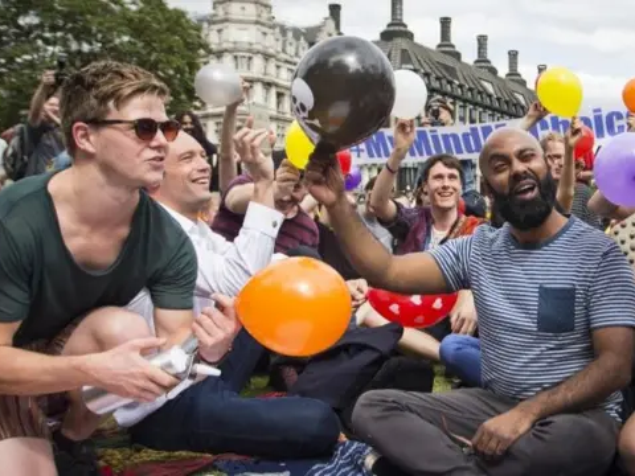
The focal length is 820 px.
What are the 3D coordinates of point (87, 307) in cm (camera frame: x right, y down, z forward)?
(-88, 27, 319)

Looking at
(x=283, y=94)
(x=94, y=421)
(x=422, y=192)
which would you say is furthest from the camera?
(x=283, y=94)

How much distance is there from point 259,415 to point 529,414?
1.28 m

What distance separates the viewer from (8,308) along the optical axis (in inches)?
110

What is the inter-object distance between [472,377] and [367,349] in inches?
24.5

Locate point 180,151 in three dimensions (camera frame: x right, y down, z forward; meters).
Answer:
(-0.73, -0.46, 4.41)

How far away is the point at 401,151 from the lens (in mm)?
5003

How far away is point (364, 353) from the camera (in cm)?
471

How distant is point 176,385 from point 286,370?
8.70 ft

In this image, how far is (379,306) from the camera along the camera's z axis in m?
5.37

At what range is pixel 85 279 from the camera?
3052 millimetres

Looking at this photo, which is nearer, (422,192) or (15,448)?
(15,448)

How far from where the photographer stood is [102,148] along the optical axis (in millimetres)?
3050

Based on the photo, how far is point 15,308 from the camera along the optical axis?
9.26ft

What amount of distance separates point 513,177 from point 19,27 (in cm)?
2767

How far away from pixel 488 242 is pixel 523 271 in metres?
0.29

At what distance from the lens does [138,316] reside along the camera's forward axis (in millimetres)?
3145

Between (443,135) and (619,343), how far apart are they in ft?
25.2

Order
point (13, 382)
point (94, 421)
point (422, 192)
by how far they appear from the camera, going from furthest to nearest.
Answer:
point (422, 192)
point (94, 421)
point (13, 382)

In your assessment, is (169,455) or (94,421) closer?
(94,421)

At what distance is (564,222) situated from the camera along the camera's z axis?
3678 mm

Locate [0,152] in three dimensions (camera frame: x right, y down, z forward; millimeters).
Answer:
(-3062, -825, 8032)

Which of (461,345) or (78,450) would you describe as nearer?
(78,450)
